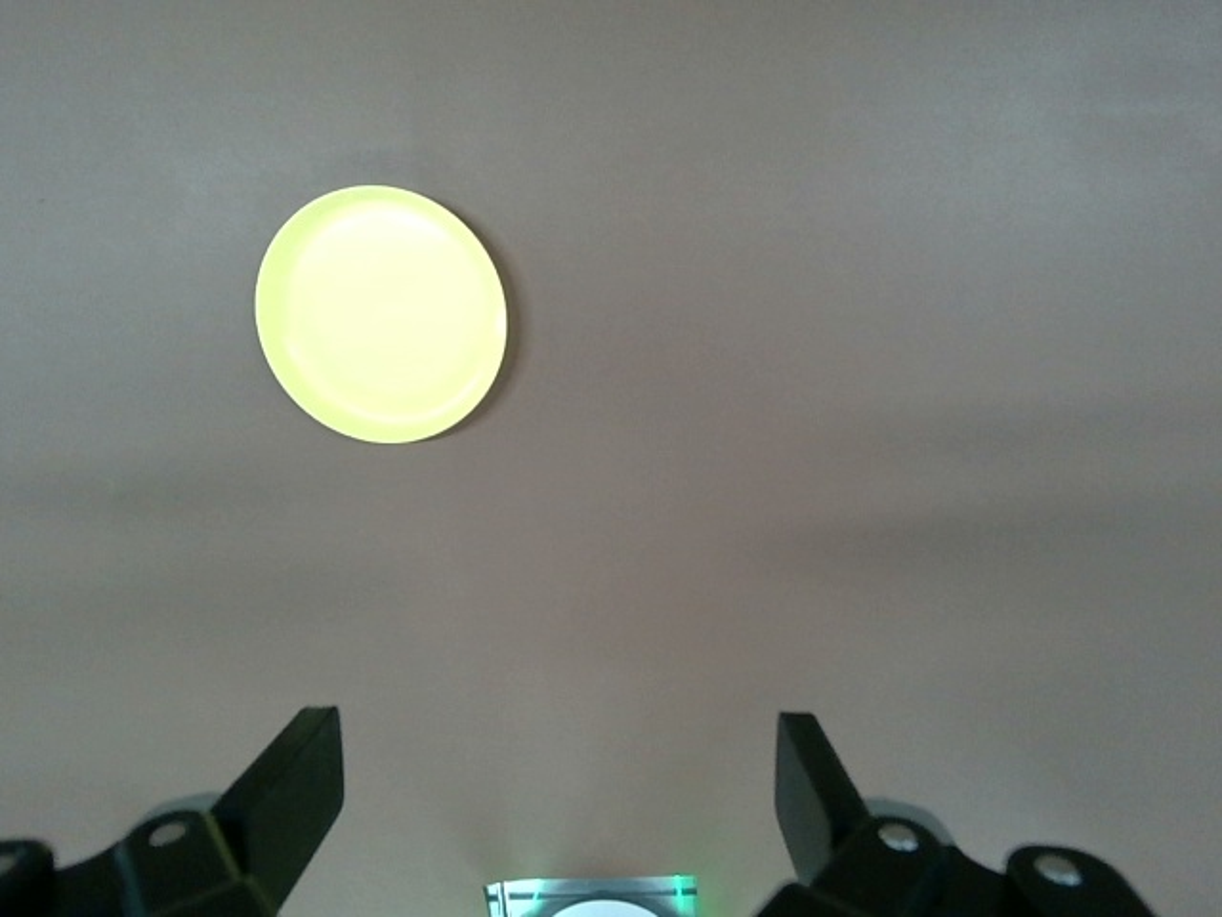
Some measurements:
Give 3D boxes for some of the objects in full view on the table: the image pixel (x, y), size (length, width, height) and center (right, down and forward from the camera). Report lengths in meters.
yellow plate: [380, 314], [0.181, 0.179, 0.015], [-0.168, -0.103, 0.548] m

